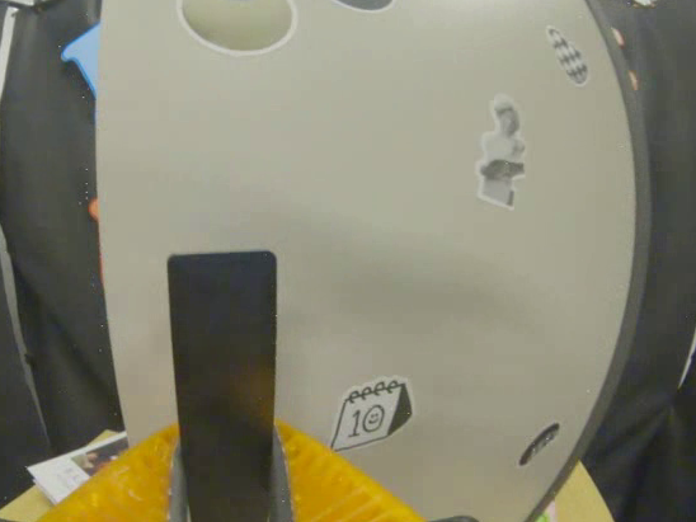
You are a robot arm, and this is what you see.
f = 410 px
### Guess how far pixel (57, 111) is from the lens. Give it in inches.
~29.1 in.

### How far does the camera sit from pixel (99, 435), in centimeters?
~78.3 cm.

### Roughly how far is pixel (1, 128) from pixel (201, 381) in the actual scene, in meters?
~1.094 m.

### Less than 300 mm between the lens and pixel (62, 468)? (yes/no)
No.

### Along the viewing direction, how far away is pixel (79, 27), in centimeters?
~73.2 cm.

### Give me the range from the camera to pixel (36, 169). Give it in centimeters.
~73.2 cm.

